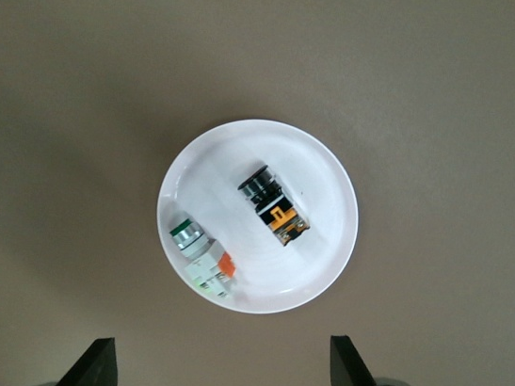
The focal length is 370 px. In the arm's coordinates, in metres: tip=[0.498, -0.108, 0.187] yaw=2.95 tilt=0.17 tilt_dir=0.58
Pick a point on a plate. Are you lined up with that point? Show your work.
Plate: at (279, 279)
Going straight down, the gripper lands at: (258, 225)
Gap right in the picture ≈ 0.021 m
Gap up in the picture ≈ -0.054 m
Picture right, in the arm's axes = (cos(yaw), sin(yaw)) = (cos(2.95), sin(2.95)) = (-0.982, 0.190)
Picture up, in the arm's axes = (-sin(yaw), cos(yaw)) = (-0.190, -0.982)
Move = gap right × picture right + gap up × picture up = 0.021 × (-0.982, 0.190) + (-0.054) × (-0.190, -0.982) = (-0.010, 0.057) m
New position = tip + move = (0.498, -0.108) + (-0.010, 0.057) = (0.488, -0.051) m
Length of the move = √((-0.010)² + 0.057²) = 0.058 m
Lined up (within 0.02 m)? 0.058 ≥ 0.02, so no
